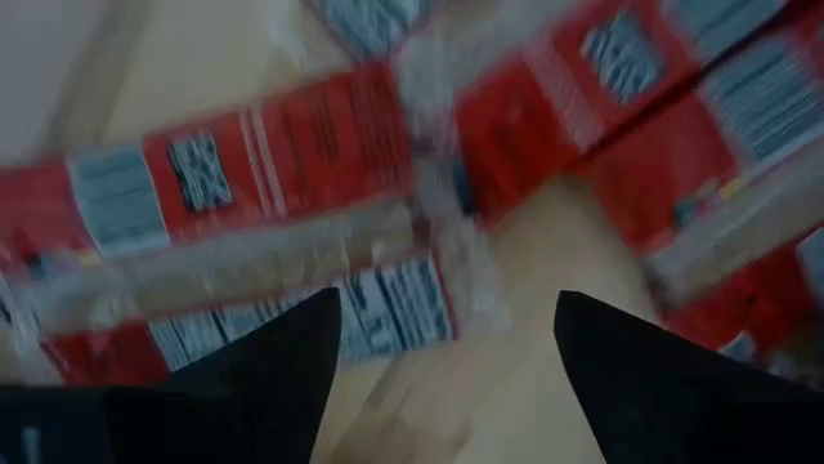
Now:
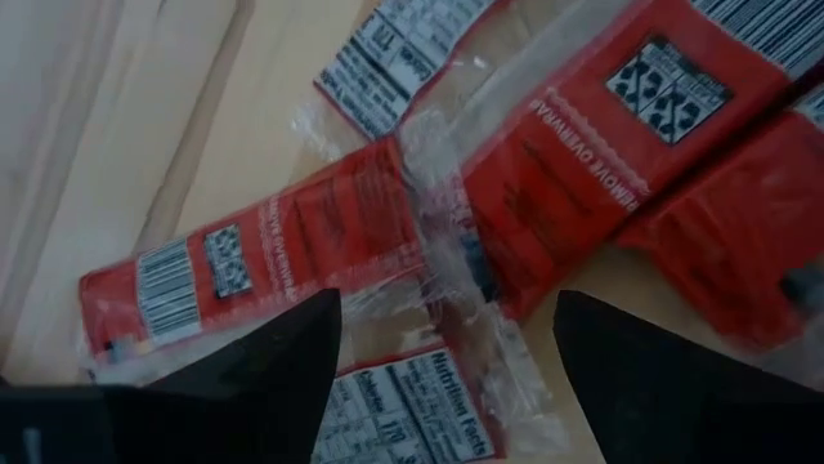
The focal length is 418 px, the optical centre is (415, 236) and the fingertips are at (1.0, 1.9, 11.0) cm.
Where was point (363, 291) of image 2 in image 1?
[355, 207]
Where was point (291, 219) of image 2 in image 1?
[280, 133]
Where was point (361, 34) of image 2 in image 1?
out of view
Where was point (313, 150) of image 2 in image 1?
[288, 60]
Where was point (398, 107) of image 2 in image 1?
[391, 31]
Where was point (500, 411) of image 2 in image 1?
[461, 305]
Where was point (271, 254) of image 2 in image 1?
[256, 167]
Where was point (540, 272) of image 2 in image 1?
[508, 192]
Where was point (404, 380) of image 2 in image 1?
[390, 284]
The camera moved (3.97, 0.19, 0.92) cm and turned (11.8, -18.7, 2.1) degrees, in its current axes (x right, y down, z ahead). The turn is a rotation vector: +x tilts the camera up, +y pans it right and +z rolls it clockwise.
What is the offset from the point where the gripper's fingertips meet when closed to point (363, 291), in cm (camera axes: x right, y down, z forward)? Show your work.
Match in image 1: (355, 207)
Lens distortion: small
With the camera's turn undone = (355, 207) rotated by (-11.8, 18.7, -2.1) degrees = (494, 294)
Shift in x = 494 - 363 = 131 px
Pixels from centre = 494 - 415 = 79 px
Depth = (focal length * move right - pixels from centre * move ahead) / shift = (418 * 3.97 - 79 * 0.92) / 131 = (1659.46 - 72.68) / 131 = 1586.78 / 131 = 12.1 cm
Right of the camera = (x - centre x) * depth / focal length = (363 - 415) * 12.1 / 418 = -1.5 cm
Down from the camera = (y - centre y) * depth / focal length = (291 - 236) * 12.1 / 418 = 1.6 cm
Offset = (right, down, depth) - fingertips = (-1.5, 1.6, 12.1) - (1.0, 1.9, 11.0) = (-2.5, -0.3, 1.1) cm
Between the fingers? maybe
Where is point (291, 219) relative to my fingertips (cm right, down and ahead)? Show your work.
Match in image 1: (280, 133)
Lens distortion: small
With the camera's turn undone = (280, 133) rotated by (-11.8, 18.7, -2.1) degrees = (421, 227)
Shift in x = 421 - 291 = 130 px
Pixels from centre = 421 - 415 = 6 px
Depth = (focal length * move right - pixels from centre * move ahead) / shift = (418 * 3.97 - 6 * 0.92) / 130 = (1659.46 - 5.52) / 130 = 1653.94 / 130 = 12.7 cm
Right of the camera = (x - centre x) * depth / focal length = (291 - 415) * 12.7 / 418 = -3.8 cm
Down from the camera = (y - centre y) * depth / focal length = (219 - 236) * 12.7 / 418 = -0.5 cm
Offset = (right, down, depth) - fingertips = (-3.8, -0.5, 12.7) - (1.0, 1.9, 11.0) = (-4.8, -2.4, 1.7) cm
Between the fingers? no
